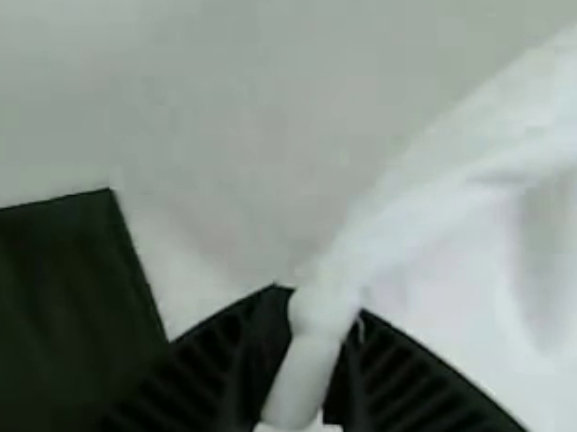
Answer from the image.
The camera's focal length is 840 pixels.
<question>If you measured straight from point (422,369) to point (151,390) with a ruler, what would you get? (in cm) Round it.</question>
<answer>Somewhere around 4 cm.</answer>
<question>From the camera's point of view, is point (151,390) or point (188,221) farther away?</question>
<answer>Point (188,221).</answer>
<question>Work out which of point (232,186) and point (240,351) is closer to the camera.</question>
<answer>Point (240,351) is the nearer one.</answer>
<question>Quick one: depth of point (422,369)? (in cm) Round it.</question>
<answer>Approximately 11 cm.</answer>
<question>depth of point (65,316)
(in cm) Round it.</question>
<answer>Point (65,316) sits about 25 cm away.</answer>
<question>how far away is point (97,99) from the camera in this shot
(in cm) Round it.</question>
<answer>Maybe 24 cm.</answer>
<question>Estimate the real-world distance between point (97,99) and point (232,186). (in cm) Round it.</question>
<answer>Approximately 4 cm.</answer>
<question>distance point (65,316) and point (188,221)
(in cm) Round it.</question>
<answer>Approximately 5 cm.</answer>
